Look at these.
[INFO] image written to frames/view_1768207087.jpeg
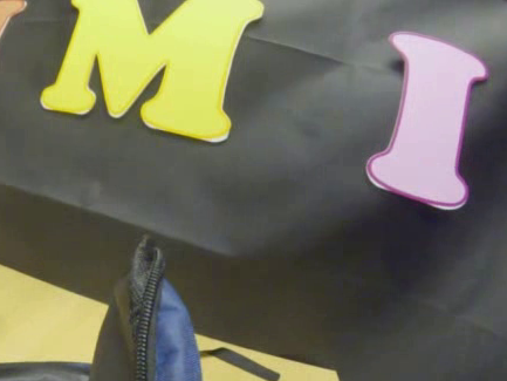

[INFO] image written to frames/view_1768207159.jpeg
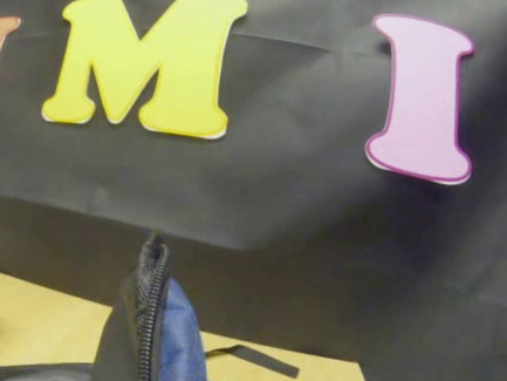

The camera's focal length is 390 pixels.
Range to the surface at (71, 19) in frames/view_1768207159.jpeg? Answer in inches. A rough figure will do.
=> That's 24in.
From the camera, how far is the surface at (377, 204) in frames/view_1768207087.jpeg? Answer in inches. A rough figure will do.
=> Roughly 21in from the viewpoint.
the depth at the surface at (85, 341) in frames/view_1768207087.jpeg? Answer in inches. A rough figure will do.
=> Close to 19in.
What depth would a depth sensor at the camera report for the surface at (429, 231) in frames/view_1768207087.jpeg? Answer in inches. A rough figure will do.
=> It's roughly 21in from the lens.
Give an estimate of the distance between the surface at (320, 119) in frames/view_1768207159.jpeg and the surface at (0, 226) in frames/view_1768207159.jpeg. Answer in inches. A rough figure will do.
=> I'd say 25in.
